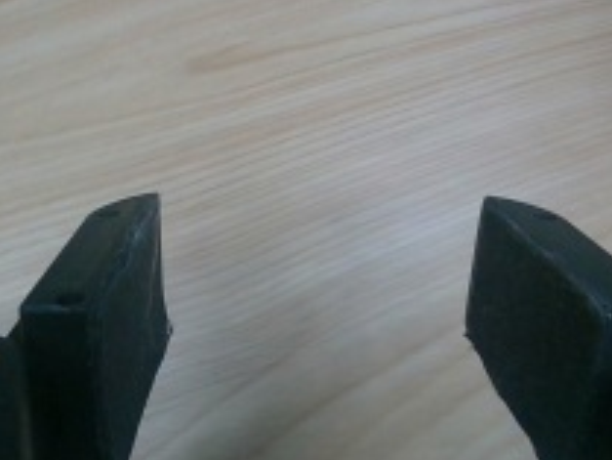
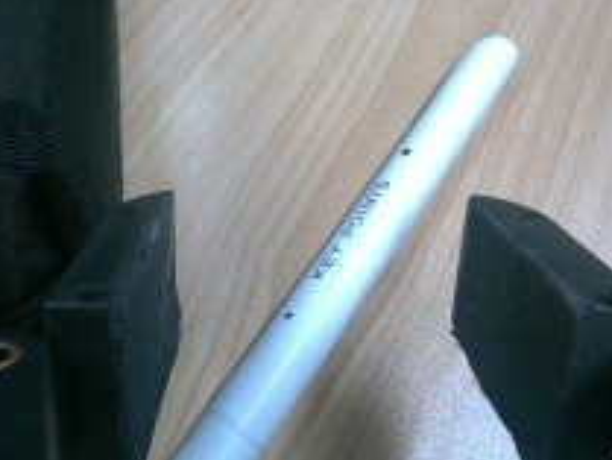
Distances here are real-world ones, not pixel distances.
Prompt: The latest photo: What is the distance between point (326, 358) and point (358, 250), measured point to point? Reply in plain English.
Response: The straight-line distance between point (326, 358) and point (358, 250) is 2.3 centimeters.

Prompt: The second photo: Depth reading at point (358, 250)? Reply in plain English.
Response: Relative to the camera, point (358, 250) sits at a depth of 13.3 centimeters.

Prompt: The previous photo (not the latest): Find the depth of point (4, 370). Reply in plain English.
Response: The depth at point (4, 370) is 6.5 centimeters.

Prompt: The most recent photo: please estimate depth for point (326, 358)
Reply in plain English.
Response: The depth at point (326, 358) is 12.5 centimeters.

